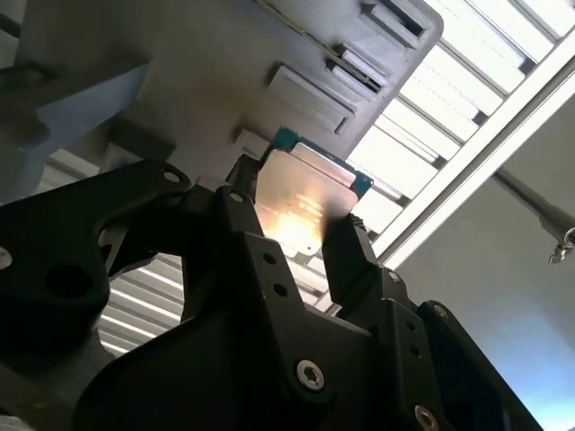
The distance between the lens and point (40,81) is 22.0 cm.
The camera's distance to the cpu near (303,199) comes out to 13.9 cm.
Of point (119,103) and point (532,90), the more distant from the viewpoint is point (532,90).
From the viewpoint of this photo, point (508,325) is 156.3 cm away.
